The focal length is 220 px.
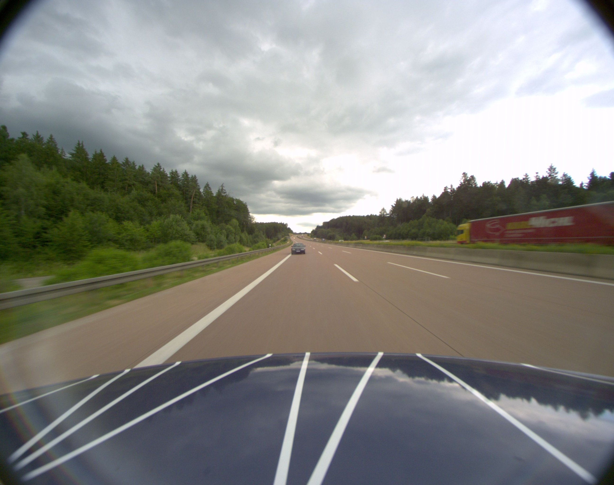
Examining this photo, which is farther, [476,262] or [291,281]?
[476,262]

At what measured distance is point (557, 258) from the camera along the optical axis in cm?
866

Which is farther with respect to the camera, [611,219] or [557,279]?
[611,219]

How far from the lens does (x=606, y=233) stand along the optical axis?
15492 mm

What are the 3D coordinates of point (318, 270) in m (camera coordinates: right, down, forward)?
(0.59, 1.45, 12.13)

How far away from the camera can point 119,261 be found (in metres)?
9.84

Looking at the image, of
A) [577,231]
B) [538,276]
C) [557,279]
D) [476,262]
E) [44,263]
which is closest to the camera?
[557,279]

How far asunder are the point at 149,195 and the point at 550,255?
78.5 meters

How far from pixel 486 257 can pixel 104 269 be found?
61.1 feet

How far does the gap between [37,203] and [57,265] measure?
1239 cm

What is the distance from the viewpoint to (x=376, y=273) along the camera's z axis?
10.5 meters

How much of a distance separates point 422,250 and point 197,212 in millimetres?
76784

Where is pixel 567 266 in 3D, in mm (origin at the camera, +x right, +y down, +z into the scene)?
(10029, 840, 8323)

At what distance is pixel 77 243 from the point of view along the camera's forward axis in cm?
2931

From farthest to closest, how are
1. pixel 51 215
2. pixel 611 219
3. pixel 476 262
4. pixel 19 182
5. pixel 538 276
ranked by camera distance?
pixel 51 215 → pixel 19 182 → pixel 611 219 → pixel 476 262 → pixel 538 276

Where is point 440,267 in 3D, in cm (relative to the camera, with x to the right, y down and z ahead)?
(736, 123, 1197)

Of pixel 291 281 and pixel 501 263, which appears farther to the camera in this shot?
pixel 501 263

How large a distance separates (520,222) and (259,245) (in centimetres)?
3467

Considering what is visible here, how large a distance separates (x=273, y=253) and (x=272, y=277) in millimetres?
22067

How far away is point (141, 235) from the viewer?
46.0 metres

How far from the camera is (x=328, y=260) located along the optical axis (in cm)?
1818

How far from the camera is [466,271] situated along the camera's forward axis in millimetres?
10145

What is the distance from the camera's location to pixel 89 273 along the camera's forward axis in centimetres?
853
